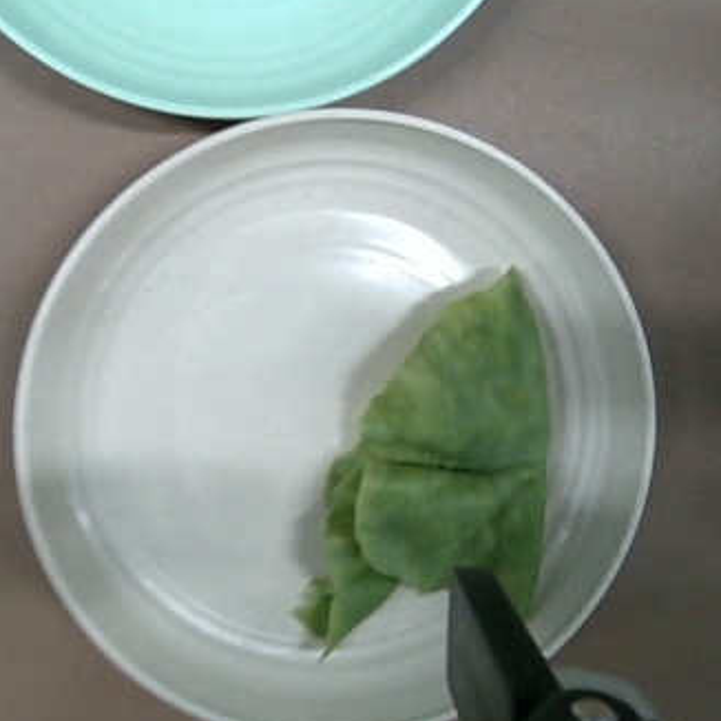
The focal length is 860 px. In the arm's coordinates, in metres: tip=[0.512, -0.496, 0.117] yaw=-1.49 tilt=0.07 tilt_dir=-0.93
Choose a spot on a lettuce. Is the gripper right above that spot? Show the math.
Lettuce: at (445, 463)
Going straight down, the gripper lands at: (200, 455)
Offset right in the image ≈ 0.076 m
Offset up in the image ≈ 0.000 m
Image right, in the arm's axes = (cos(yaw), sin(yaw)) = (cos(-1.49), sin(-1.49)) = (0.081, -0.997)
Image up, in the arm's axes = (-sin(yaw), cos(yaw)) = (0.997, 0.081)
Move = offset right · image right + offset up · image up = 0.076 · (0.081, -0.997) + 0.000 · (0.997, 0.081) = (0.006, -0.076) m
New position = tip + move = (0.512, -0.496) + (0.006, -0.076) = (0.518, -0.572) m
Length of the move = √(0.006² + (-0.076)²) = 0.076 m
Lined up (within 0.02 m)? 0.076 ≥ 0.02, so no
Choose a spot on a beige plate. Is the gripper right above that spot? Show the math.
Beige plate: at (202, 341)
Going straight down, the gripper lands at: (200, 455)
Offset right in the image ≈ 0.002 m
Offset up in the image ≈ 0.038 m
Image right, in the arm's axes = (cos(yaw), sin(yaw)) = (cos(-1.49), sin(-1.49)) = (0.081, -0.997)
Image up, in the arm's axes = (-sin(yaw), cos(yaw)) = (0.997, 0.081)
Move = offset right · image right + offset up · image up = 0.002 · (0.081, -0.997) + 0.038 · (0.997, 0.081) = (0.038, 0.001) m
New position = tip + move = (0.512, -0.496) + (0.038, 0.001) = (0.550, -0.495) m
Length of the move = √(0.038² + 0.001²) = 0.038 m
Lined up (within 0.02 m)? 0.038 ≥ 0.02, so no
